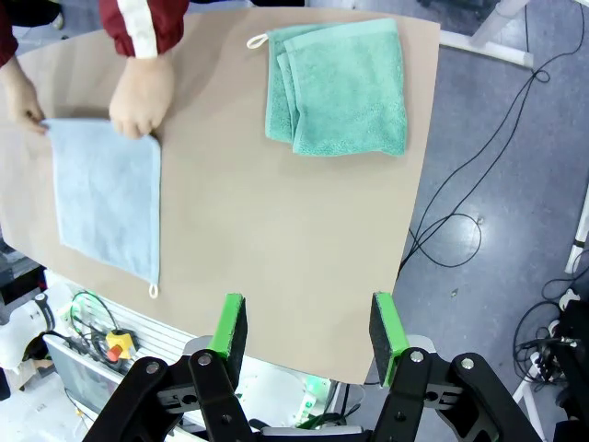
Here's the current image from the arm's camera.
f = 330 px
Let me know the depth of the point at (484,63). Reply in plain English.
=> I'd say 41.6 inches.
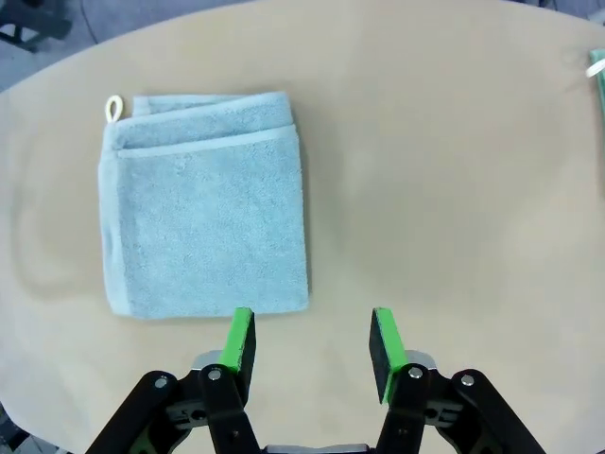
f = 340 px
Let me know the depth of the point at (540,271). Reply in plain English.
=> I'd say 10.6 inches.
